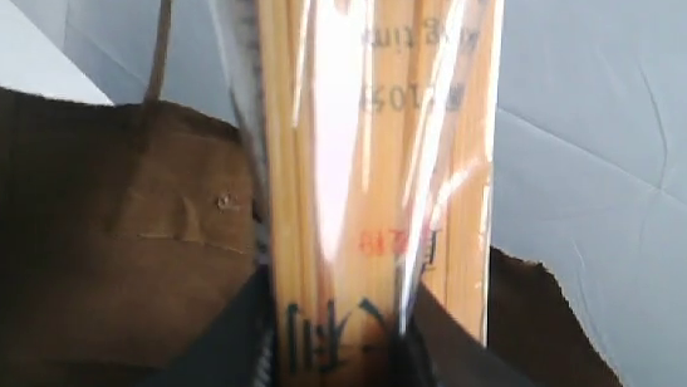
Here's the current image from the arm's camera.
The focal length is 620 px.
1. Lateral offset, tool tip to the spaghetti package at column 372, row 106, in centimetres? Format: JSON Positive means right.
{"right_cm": 0.6}
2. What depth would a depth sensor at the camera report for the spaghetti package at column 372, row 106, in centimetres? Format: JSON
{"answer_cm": 9.6}
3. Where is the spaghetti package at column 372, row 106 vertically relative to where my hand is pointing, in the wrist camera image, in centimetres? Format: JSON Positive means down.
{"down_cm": -4.9}
